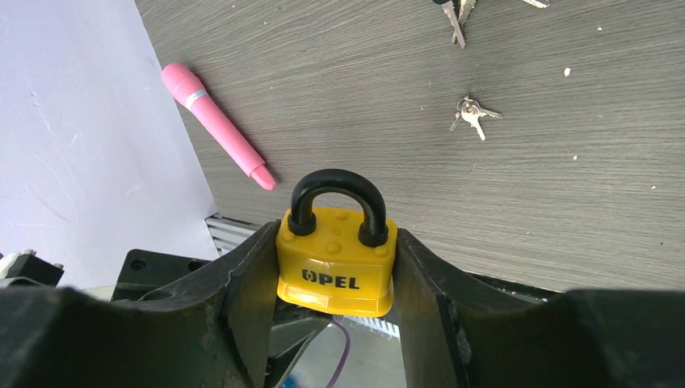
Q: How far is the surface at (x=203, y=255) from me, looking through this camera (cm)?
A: 75.1 cm.
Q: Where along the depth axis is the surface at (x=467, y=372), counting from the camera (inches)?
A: 2.4 in.
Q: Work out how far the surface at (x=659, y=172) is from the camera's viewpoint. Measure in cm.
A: 22.8 cm.
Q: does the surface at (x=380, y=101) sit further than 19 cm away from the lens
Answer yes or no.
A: Yes.
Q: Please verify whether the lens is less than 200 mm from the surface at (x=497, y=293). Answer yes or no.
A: Yes.
